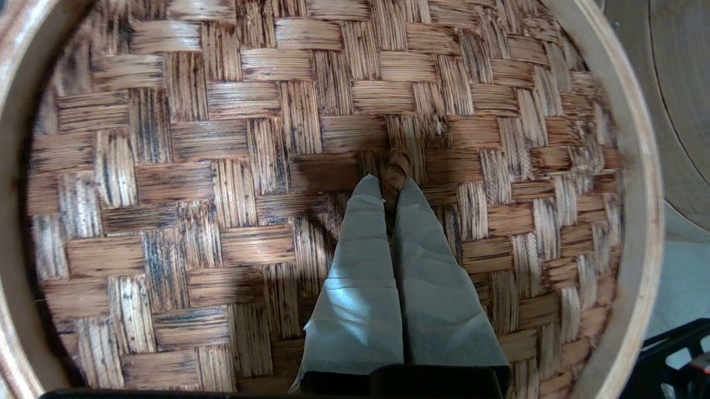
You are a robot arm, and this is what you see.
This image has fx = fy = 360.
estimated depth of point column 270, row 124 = 131 mm
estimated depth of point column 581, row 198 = 167 mm
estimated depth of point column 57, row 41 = 122 mm
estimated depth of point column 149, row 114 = 125 mm
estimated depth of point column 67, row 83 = 123 mm
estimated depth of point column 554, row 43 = 172 mm
